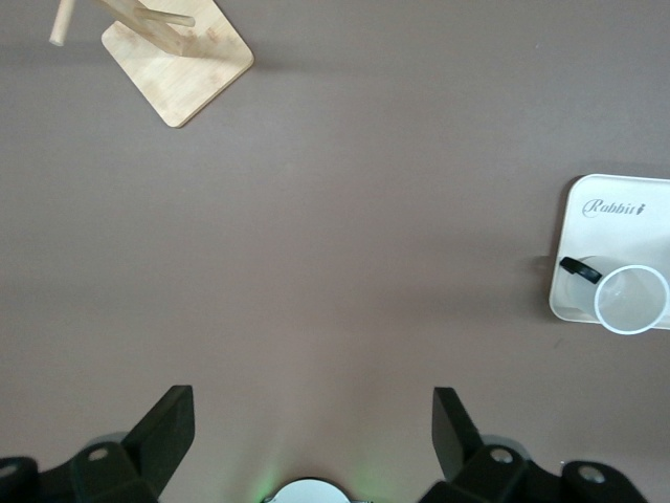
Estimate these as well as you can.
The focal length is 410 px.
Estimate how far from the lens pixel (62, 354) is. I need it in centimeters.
67.0 cm
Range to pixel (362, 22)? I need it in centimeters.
55.9 cm
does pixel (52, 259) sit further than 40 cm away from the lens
yep
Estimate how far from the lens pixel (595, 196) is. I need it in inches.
23.0 in
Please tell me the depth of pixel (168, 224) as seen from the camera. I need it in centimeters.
62.3 cm
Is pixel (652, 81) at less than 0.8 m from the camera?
yep
